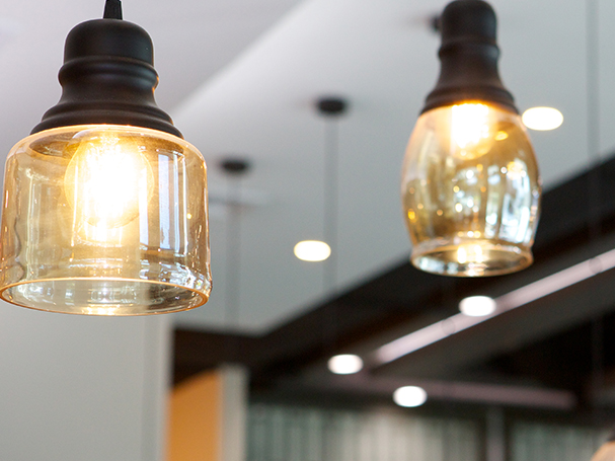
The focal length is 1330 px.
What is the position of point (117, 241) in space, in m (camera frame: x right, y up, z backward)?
(-0.14, -0.01, -0.98)

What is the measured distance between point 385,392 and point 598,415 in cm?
136

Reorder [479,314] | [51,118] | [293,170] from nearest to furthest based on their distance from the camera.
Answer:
[51,118] → [293,170] → [479,314]

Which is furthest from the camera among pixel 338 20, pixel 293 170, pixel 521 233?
pixel 293 170

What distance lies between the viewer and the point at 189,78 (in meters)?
3.22

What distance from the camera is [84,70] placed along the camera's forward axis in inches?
39.7

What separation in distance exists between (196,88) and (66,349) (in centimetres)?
121

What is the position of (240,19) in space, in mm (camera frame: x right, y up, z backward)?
(-143, 453, -2880)

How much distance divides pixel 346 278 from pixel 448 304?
58 centimetres

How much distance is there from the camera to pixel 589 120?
4444mm

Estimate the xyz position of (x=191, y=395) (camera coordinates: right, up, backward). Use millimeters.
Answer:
(-667, -960, -7868)

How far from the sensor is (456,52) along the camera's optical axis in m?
1.37

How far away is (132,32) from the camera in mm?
1022

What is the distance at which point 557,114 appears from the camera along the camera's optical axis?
4.38 metres

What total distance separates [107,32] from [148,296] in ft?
0.67

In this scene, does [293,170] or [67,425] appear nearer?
[67,425]

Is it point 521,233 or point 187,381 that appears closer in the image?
point 521,233

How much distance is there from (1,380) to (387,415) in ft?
13.7

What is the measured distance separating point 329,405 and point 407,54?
415 centimetres

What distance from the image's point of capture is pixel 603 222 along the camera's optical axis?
18.3 feet

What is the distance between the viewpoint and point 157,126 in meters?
0.99

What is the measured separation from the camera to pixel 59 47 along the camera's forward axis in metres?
3.02

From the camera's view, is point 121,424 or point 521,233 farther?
point 121,424
